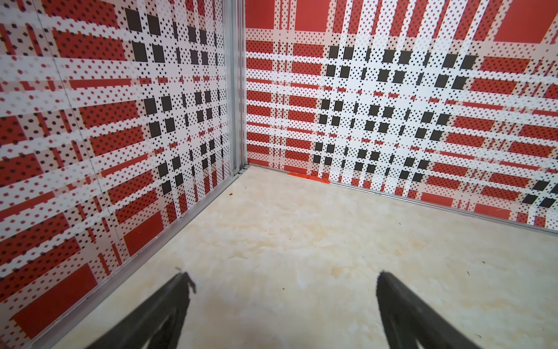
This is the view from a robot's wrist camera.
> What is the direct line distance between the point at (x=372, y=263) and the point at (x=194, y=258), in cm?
25.6 centimetres
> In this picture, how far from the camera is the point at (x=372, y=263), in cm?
29.0 centimetres
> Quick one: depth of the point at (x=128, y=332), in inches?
2.4 inches
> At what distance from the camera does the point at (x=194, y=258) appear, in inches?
10.7 inches
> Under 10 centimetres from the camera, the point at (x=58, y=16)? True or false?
false
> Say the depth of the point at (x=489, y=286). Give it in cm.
27.3 centimetres
